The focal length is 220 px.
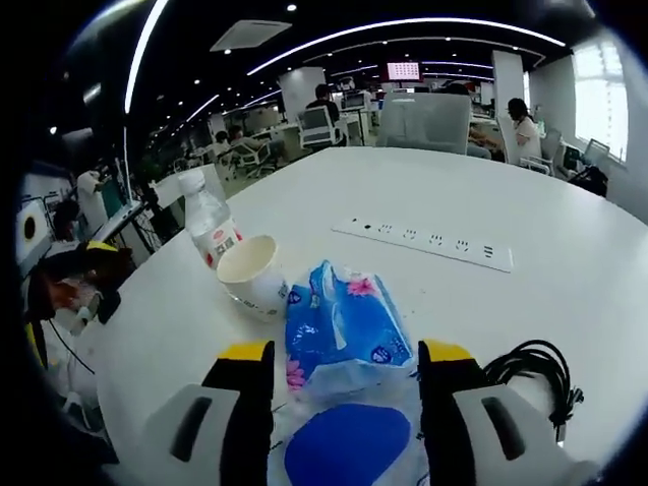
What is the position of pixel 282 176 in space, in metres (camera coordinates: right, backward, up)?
(-0.151, -0.735, 0.238)

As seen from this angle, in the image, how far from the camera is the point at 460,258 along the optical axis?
0.26 m

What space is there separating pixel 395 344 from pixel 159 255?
59.9 centimetres

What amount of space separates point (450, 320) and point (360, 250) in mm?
168

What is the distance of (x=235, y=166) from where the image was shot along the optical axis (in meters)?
3.90

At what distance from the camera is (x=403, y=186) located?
481 millimetres

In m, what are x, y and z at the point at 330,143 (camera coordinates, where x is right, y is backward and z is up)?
(0.069, -2.771, 1.383)

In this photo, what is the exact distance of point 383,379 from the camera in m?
0.15

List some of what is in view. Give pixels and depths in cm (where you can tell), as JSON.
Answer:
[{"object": "packet", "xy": [349, 457]}, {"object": "tissue pack", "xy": [339, 319]}, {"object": "cup", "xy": [251, 276]}, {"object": "white power strip", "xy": [430, 242], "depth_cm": 30.2}, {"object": "coiled black cable", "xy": [533, 371]}]

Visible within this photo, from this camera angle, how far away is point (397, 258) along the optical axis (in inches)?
11.46

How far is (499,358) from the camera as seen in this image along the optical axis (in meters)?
0.13

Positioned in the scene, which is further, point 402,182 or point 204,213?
point 402,182

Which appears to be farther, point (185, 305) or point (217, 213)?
point (185, 305)

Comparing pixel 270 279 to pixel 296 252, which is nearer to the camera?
pixel 270 279

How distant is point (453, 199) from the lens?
0.40m

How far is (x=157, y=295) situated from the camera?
0.33 m

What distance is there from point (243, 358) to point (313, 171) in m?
0.69

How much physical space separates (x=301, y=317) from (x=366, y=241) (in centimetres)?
18.3
